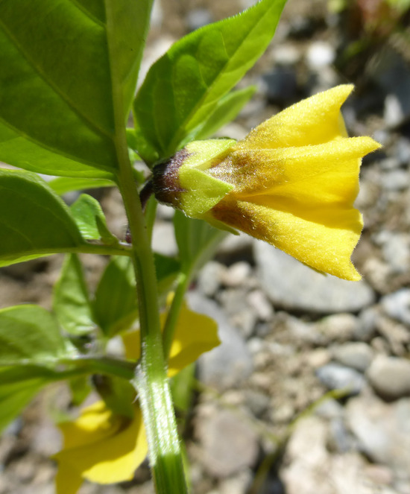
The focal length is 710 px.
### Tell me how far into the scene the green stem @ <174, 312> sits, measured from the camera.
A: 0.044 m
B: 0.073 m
B: 0.073 m

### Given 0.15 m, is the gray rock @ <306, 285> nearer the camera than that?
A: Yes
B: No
B: No

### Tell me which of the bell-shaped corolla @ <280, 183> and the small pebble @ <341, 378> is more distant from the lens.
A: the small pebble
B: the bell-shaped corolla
A: the small pebble

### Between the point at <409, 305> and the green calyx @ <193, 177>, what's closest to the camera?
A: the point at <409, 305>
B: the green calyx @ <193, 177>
B: the green calyx @ <193, 177>

